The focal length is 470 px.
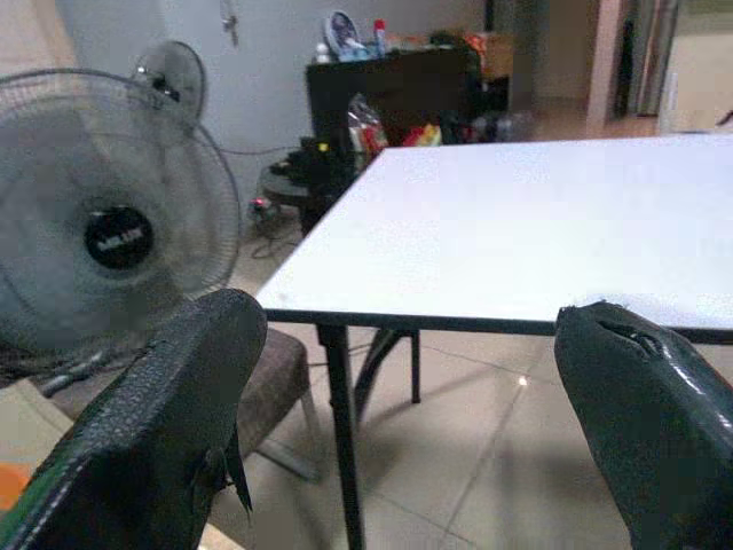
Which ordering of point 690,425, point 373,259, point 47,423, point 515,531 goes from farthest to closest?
point 515,531, point 373,259, point 47,423, point 690,425

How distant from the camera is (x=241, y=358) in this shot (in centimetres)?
8.8

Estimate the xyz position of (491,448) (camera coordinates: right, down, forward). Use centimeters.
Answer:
(26.6, 38.2, 102.7)

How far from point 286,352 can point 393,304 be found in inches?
19.60

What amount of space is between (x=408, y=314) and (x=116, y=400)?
0.40m

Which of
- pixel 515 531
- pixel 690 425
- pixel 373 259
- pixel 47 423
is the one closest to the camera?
pixel 690 425

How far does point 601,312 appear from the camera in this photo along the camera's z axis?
87mm

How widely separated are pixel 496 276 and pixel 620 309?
1.328ft

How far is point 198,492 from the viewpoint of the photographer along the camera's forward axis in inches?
2.64

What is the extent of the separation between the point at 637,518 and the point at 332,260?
51.3cm

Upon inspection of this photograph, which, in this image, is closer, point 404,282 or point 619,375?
point 619,375

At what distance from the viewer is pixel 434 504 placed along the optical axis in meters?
0.90

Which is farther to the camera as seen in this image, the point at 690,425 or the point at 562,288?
the point at 562,288

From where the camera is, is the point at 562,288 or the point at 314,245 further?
the point at 314,245

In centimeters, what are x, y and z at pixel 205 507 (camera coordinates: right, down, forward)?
(-2.5, 3.5, 6.9)

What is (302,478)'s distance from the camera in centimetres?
102.1

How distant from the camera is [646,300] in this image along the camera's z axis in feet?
1.36

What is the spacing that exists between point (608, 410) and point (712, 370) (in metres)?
0.02

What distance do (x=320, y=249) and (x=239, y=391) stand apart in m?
0.52

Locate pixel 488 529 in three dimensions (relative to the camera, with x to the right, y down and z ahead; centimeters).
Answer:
(21.4, 46.5, 84.8)

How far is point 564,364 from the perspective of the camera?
9.7 centimetres

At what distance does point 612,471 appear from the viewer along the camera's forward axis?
7.8cm

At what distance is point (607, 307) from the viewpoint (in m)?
0.09
